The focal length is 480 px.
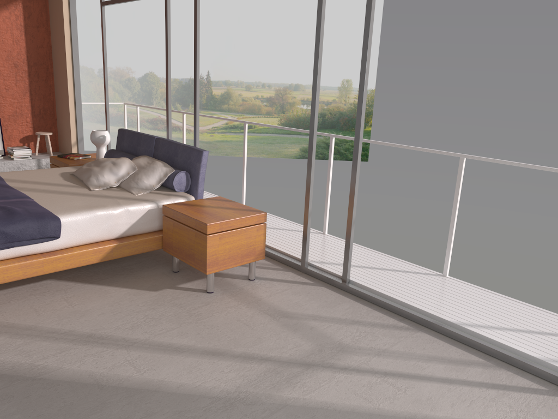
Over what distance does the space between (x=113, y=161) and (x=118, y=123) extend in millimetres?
20727

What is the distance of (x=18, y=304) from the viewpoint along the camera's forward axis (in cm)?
331

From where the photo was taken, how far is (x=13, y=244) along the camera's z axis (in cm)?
322

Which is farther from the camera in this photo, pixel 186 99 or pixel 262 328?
pixel 186 99

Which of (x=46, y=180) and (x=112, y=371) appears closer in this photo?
(x=112, y=371)

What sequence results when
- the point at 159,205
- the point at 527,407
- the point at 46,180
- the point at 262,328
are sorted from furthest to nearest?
1. the point at 46,180
2. the point at 159,205
3. the point at 262,328
4. the point at 527,407

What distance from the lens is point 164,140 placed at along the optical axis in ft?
15.3

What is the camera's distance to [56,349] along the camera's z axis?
2801mm

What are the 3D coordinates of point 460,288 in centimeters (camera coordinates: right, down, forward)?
(141, 61, 376)

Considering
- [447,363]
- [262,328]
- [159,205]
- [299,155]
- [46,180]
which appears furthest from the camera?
[299,155]

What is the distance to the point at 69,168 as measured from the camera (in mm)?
5052

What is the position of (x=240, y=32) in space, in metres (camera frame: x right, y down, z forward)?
(-1.83, -8.41, 22.99)

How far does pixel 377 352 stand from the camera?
9.65 feet

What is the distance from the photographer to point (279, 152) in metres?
24.6

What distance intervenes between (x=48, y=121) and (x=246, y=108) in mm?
16835

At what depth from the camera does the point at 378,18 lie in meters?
23.1

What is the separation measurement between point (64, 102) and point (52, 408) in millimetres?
6034

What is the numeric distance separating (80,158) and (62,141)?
2.36m

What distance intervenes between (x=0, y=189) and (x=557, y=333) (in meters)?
4.29

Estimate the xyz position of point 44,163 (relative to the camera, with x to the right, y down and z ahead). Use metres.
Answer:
(-3.47, -0.68, 7.15)

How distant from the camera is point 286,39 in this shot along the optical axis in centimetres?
2316

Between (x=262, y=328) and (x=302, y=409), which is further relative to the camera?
(x=262, y=328)

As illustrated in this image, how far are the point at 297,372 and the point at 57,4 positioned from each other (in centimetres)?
666
